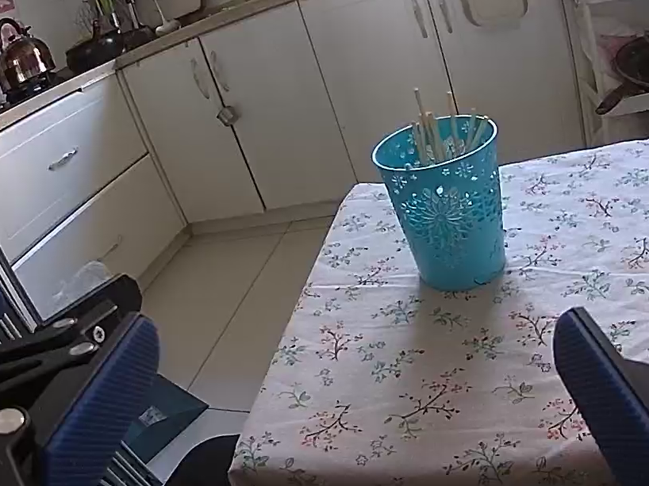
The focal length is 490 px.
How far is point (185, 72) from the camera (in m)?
1.56
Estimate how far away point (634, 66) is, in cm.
110.6
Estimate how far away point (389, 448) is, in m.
0.35
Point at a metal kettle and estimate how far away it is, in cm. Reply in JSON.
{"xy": [24, 59], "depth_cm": 142.4}
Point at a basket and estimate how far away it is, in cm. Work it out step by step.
Pixel: (447, 206)
Edges: (396, 212), (501, 202)
Apparent size = √((501 - 396)² + (212 - 202)²) = 105 px
Physical size ≈ 10.8 cm
Distance from the camera = focal length · physical size / apparent size = 490 · 10.8 / 105 = 50.4 cm
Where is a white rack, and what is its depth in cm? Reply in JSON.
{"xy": [597, 81], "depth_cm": 117.5}
